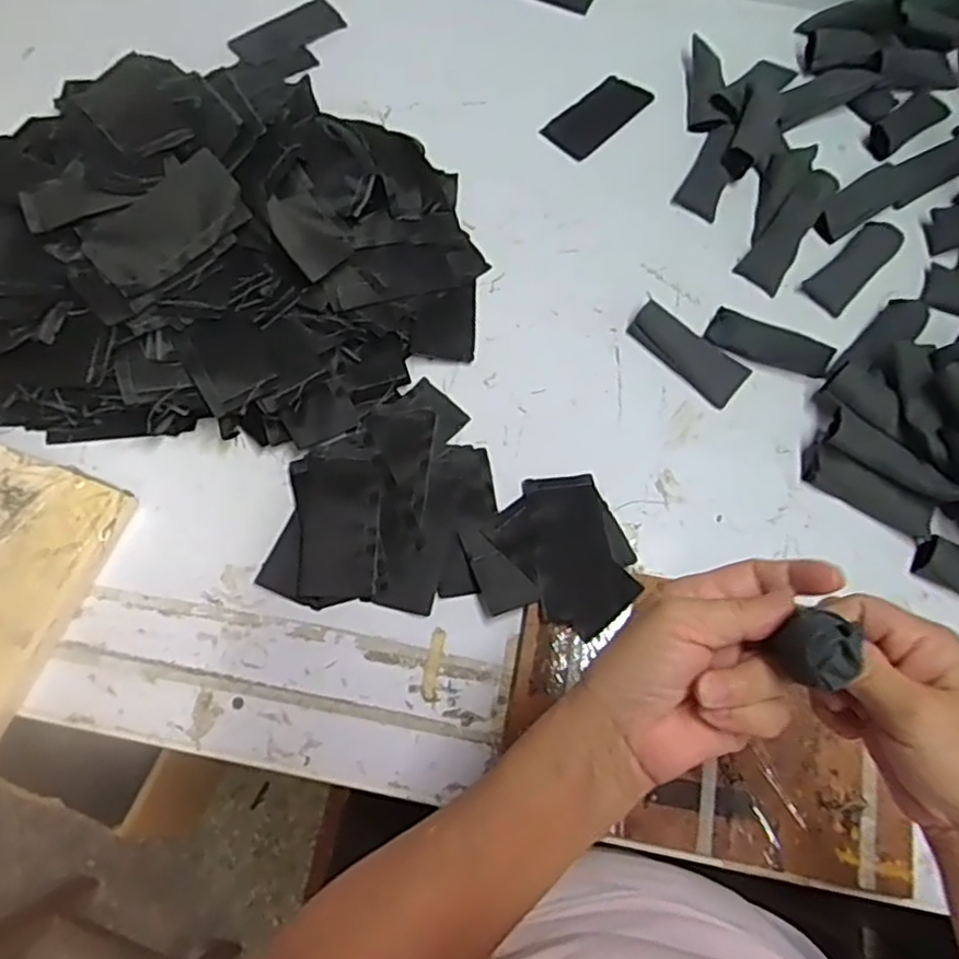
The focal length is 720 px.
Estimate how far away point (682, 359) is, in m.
0.597
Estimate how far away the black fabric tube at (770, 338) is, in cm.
59.8
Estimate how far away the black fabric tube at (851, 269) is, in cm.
63.3
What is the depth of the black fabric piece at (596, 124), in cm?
70.9
